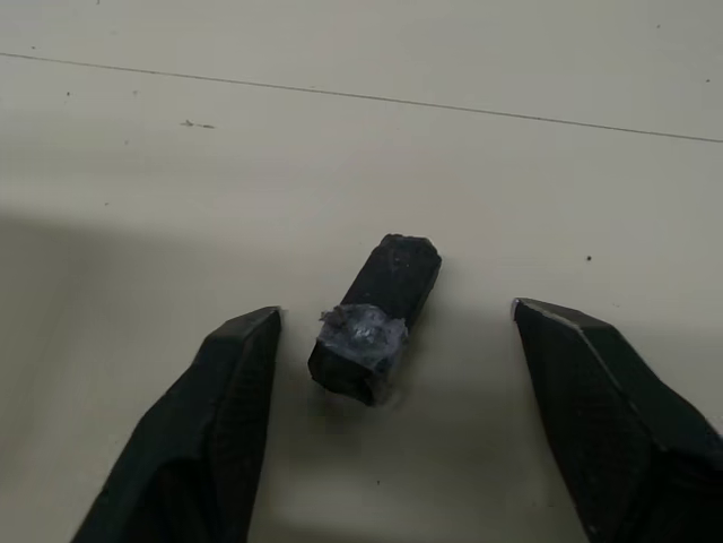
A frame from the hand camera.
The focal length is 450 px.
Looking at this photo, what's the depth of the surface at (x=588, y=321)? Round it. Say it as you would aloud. Three inches
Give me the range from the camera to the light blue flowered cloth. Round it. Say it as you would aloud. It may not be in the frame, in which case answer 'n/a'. n/a
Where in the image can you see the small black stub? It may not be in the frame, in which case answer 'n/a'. (x=376, y=318)
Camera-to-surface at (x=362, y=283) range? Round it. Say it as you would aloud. Four inches
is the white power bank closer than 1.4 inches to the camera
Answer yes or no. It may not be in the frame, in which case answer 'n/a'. n/a
